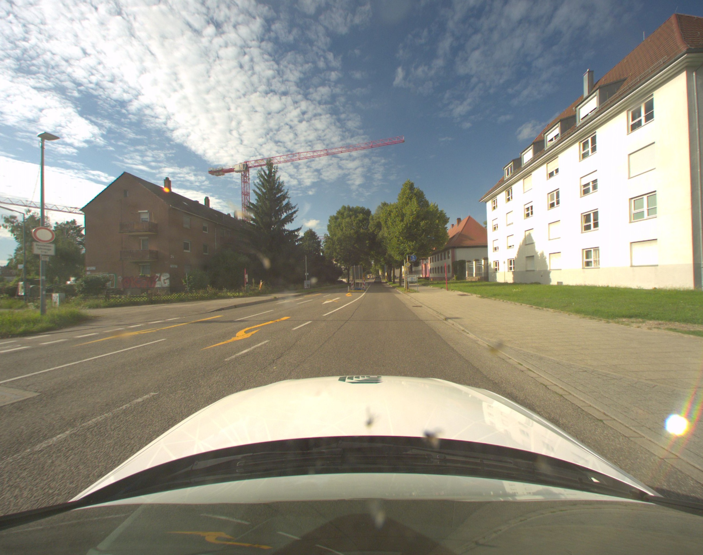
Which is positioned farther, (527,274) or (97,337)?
(527,274)

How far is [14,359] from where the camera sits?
5.57 m

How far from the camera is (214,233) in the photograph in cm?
3537

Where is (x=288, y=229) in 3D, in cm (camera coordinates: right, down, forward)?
(-1046, -708, 4034)

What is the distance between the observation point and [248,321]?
969 cm

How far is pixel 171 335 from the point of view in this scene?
746 centimetres

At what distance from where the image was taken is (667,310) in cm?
806

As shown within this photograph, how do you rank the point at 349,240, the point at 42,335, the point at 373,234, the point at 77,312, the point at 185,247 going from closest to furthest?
the point at 42,335
the point at 77,312
the point at 185,247
the point at 349,240
the point at 373,234

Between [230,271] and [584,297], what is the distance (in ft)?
103

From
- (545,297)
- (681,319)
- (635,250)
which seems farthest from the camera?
(635,250)

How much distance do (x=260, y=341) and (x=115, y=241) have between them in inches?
1245

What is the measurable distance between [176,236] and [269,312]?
23.6 metres

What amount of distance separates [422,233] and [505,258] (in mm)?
13298

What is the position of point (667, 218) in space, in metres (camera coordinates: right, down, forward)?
(16.82, -3.08, 14.24)

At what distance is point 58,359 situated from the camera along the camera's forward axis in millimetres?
5451

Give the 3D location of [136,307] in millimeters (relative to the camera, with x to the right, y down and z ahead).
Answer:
(-13720, 1940, 16403)

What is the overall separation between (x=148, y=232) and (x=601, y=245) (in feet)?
128

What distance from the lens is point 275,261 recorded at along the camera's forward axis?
117ft

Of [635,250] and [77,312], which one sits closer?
[77,312]

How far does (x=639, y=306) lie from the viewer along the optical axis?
9.40 meters

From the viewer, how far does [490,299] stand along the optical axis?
49.3ft

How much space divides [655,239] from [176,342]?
2327cm

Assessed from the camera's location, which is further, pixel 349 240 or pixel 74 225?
pixel 74 225
